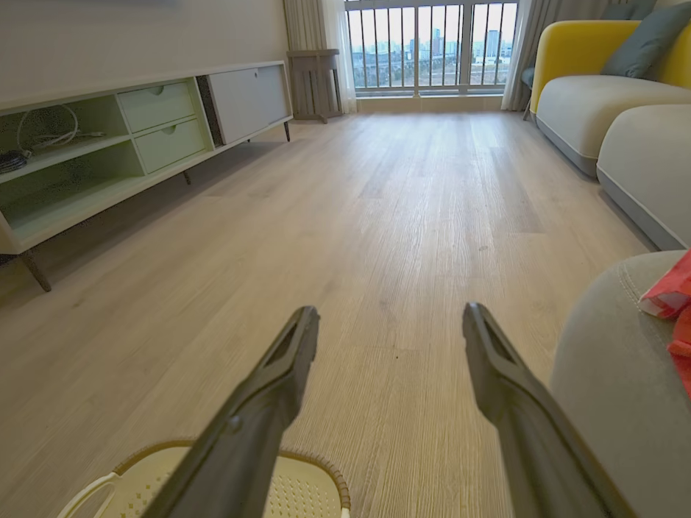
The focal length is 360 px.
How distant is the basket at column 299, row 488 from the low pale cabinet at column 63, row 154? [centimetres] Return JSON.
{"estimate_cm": 126.7}
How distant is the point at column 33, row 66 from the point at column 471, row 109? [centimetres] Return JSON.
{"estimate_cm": 328.5}
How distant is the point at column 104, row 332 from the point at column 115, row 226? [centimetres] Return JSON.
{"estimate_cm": 78.9}
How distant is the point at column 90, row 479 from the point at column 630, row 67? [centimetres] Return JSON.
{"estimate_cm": 286.5}
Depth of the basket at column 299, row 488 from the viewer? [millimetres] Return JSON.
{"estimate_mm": 457}
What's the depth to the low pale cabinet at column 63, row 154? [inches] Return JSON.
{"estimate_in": 47.7}
